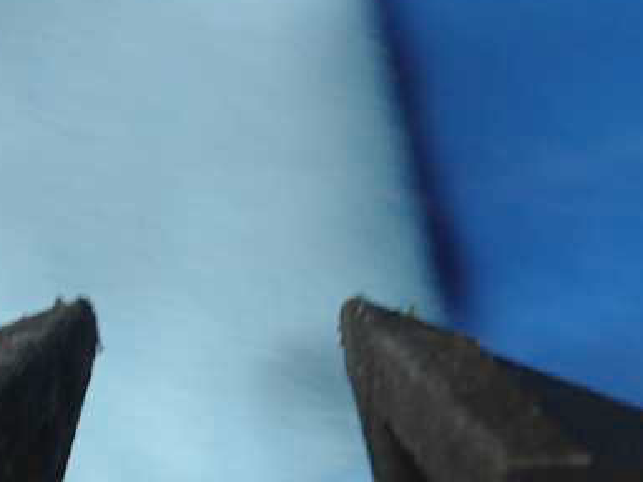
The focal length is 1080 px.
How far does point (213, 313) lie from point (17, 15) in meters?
0.076

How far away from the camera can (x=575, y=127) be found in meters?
0.226

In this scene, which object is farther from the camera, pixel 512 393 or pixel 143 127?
pixel 143 127

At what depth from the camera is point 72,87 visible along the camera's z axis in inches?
8.84

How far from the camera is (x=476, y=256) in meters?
0.222

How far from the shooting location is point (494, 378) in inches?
4.42

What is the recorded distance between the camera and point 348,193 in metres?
0.220

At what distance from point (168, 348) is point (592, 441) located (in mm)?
135

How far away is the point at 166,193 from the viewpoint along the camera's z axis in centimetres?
22.1

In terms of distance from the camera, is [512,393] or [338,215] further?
[338,215]

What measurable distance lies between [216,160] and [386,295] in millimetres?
44

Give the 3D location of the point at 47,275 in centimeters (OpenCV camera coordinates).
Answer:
(-5.7, 0.7, 22.1)

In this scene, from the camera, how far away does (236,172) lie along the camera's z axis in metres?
0.221

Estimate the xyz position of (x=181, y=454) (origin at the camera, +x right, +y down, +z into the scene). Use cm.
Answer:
(-2.8, 4.3, 21.7)

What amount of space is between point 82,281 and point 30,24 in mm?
56

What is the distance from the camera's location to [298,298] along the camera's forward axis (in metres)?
0.217

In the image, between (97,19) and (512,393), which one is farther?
(97,19)

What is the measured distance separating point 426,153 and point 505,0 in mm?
35

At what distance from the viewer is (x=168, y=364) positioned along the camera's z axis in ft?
0.715

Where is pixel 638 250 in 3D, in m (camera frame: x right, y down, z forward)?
(0.064, 0.002, 0.223)

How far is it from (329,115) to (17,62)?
0.067 metres
